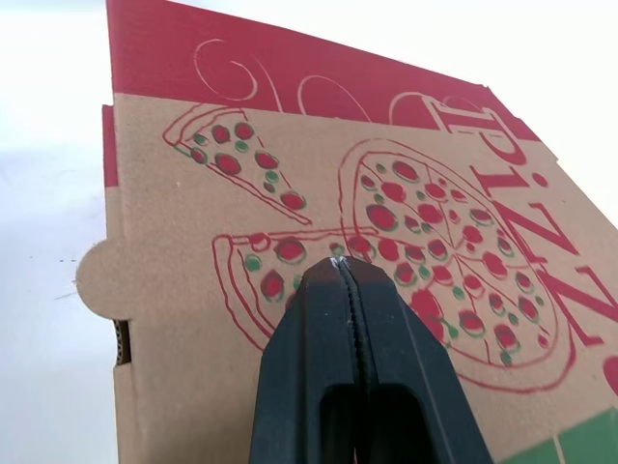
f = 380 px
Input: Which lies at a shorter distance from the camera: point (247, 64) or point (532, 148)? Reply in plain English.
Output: It looks like point (247, 64) is nearer.
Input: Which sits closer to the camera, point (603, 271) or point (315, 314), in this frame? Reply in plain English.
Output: I'd say point (315, 314).
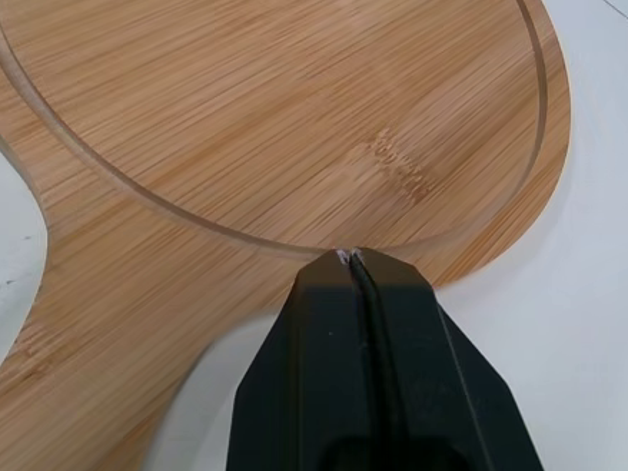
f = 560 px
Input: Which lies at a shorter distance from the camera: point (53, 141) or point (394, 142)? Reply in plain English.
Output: It looks like point (53, 141) is nearer.
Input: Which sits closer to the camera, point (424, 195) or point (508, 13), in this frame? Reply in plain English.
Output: I'd say point (424, 195).
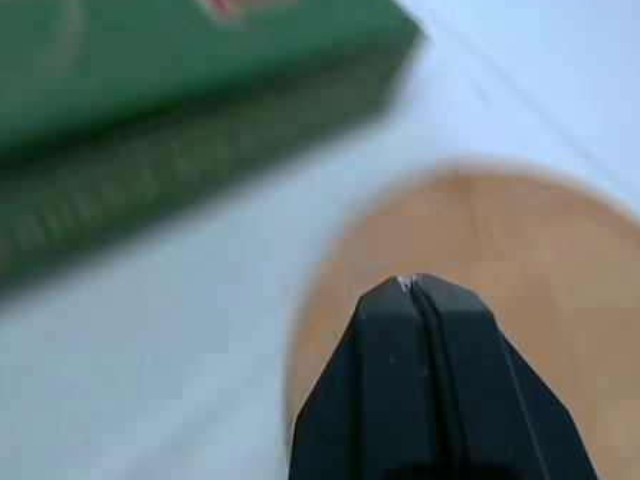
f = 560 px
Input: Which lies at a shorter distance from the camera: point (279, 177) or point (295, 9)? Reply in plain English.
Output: It looks like point (295, 9) is nearer.
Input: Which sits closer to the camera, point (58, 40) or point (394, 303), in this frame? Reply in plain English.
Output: I'd say point (394, 303).
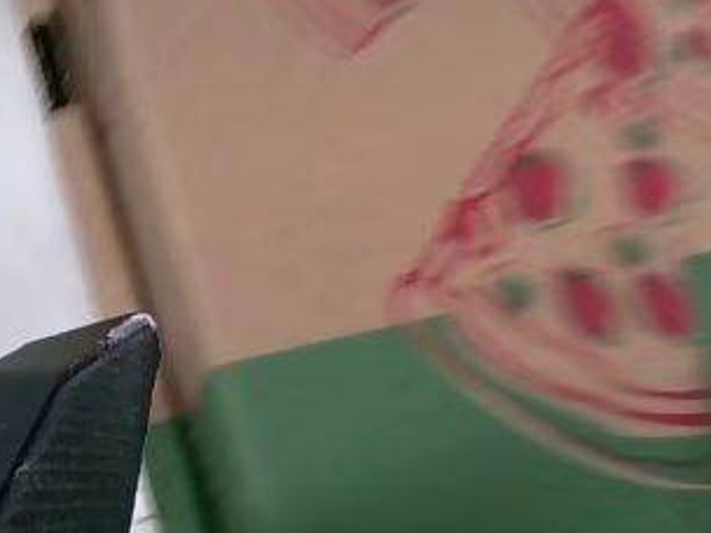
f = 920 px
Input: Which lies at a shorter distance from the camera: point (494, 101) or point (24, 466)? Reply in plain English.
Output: It looks like point (24, 466) is nearer.
